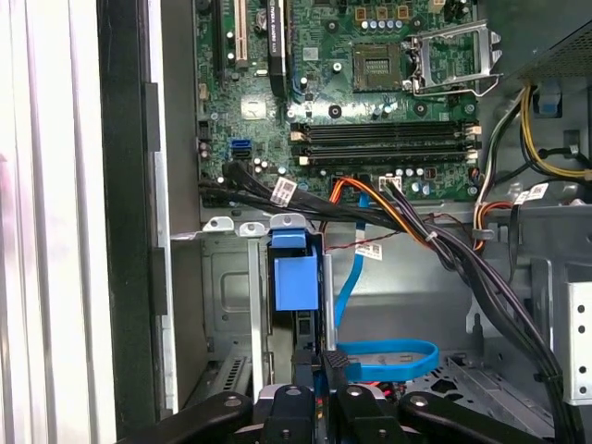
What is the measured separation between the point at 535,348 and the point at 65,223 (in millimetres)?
386

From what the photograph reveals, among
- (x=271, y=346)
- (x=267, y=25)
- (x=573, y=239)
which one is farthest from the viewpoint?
(x=267, y=25)

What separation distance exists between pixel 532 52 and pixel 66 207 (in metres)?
0.407

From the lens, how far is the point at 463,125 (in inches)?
12.19

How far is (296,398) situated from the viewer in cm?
11.1

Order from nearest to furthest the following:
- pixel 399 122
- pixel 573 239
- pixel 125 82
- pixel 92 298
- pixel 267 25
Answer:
pixel 125 82 < pixel 573 239 < pixel 267 25 < pixel 399 122 < pixel 92 298

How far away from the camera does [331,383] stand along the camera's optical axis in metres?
0.128

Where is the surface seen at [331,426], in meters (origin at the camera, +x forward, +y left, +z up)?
(0.120, -0.012, -0.066)

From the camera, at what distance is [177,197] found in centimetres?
25.3

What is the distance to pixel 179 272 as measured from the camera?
0.261 m

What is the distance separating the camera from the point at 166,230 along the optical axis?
0.564 feet

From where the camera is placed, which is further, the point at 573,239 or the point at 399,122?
the point at 399,122

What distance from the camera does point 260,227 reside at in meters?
0.181

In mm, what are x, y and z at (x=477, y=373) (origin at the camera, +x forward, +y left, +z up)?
(316, -159, -127)

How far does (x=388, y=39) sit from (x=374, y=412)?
1.036ft

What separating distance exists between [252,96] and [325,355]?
0.241m

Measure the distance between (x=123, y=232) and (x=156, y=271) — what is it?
23 millimetres

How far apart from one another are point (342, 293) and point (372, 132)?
14.1 centimetres

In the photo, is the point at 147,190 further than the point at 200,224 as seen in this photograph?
No

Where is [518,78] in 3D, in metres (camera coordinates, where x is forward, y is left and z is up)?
(0.292, -0.181, 0.120)

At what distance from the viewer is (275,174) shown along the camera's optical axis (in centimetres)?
32.1

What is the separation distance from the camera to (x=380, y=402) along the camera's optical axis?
0.112 metres

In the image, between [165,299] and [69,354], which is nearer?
[165,299]
